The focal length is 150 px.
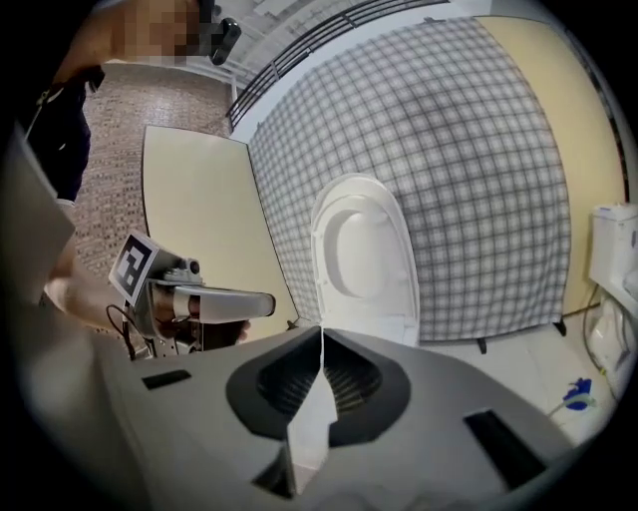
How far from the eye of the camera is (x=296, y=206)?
3.147 ft

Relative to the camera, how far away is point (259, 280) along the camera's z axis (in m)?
1.117

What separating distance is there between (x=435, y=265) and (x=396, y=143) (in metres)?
0.566

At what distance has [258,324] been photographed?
103.5 centimetres

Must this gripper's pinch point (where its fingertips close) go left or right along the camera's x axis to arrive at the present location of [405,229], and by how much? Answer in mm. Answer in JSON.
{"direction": "right", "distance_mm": 265}

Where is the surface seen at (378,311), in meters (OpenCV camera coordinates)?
(0.205, 0.208, 0.490)

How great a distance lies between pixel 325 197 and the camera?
22.79 inches

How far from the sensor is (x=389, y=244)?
17.15 inches

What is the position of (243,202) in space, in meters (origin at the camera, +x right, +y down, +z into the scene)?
(-0.605, -0.404, 1.083)

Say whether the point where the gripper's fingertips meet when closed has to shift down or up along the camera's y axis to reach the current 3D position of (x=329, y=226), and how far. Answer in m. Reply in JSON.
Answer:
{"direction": "up", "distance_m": 0.154}

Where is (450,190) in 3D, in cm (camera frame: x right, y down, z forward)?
(52.1, -25.2, 46.4)

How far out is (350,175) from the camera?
0.498 m

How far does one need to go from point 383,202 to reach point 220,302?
463 millimetres

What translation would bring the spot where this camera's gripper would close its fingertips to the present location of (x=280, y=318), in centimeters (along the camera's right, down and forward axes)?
(-33.4, 51.7, 110.8)

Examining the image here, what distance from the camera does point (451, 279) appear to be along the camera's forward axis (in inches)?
21.70

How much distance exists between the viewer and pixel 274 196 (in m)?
1.086

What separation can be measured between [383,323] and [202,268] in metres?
0.997

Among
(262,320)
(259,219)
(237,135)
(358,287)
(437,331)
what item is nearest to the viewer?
(358,287)

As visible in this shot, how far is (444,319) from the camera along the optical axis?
23.88 inches

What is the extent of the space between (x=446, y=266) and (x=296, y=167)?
0.980 metres

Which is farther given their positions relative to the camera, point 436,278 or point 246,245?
point 246,245

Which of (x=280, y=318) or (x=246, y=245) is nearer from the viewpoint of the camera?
(x=246, y=245)

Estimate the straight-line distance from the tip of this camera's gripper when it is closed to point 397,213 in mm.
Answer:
429

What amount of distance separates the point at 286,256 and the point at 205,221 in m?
0.652

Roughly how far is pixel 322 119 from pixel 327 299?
35.97 inches

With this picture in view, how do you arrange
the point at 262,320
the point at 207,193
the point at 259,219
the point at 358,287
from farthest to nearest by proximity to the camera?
1. the point at 259,219
2. the point at 262,320
3. the point at 207,193
4. the point at 358,287

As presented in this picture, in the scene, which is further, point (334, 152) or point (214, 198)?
point (214, 198)
